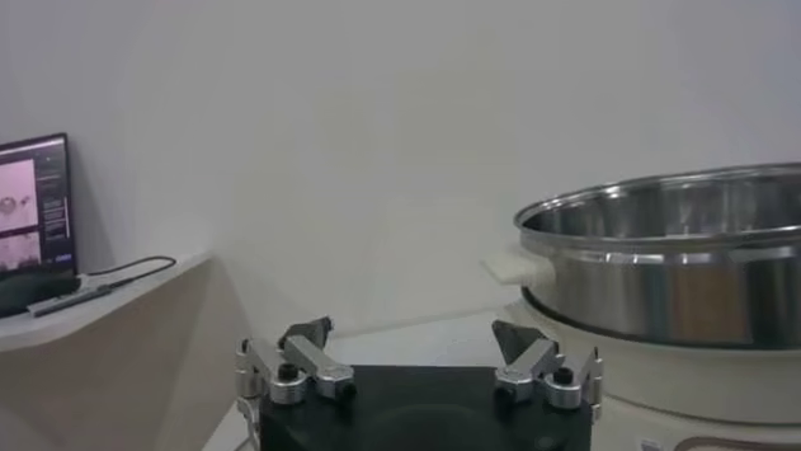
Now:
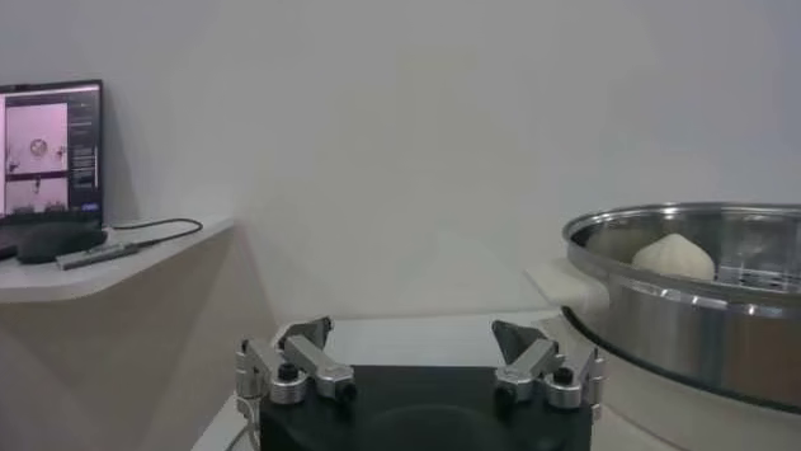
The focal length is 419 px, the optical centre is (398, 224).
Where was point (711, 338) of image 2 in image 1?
[652, 293]
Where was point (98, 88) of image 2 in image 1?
[63, 141]
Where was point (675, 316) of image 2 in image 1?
[621, 279]
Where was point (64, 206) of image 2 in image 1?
[37, 260]
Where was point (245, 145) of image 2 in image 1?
[214, 179]
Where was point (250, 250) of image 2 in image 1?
[229, 282]
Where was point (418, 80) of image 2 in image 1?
[374, 98]
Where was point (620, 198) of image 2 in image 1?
[581, 188]
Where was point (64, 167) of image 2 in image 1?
[34, 221]
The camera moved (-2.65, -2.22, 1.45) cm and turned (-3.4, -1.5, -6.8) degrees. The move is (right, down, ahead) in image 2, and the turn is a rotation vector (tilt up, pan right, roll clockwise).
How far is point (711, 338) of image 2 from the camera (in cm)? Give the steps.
Match in image 1: (652, 293)
Lens distortion: small
With the camera's turn undone = (652, 293) rotated by (3.4, 1.5, 6.8) degrees = (656, 299)
Disparity in x = 656 - 711 = -55 px
Pixels from centre = 656 - 398 = 258 px
Depth = (focal length * move right - pixels from centre * move ahead) / disparity = (419 * (-2.65) - 258 * 1.45) / (-55) = (-1110.35 - 374.1) / (-55) = -1484.45 / (-55) = 27.0 cm
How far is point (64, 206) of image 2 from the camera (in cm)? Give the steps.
Match in image 1: (37, 260)
Lens distortion: small
With the camera's turn undone = (37, 260) rotated by (3.4, 1.5, 6.8) degrees = (56, 193)
Disparity in y = 193 - 206 = -13 px
Pixels from centre = 193 - 224 = -31 px
Depth = (focal length * move down - pixels from centre * move ahead) / disparity = (419 * (-2.22) - (-31) * 1.45) / (-13) = (-930.18 - (-44.95)) / (-13) = -885.23 / (-13) = 68.1 cm
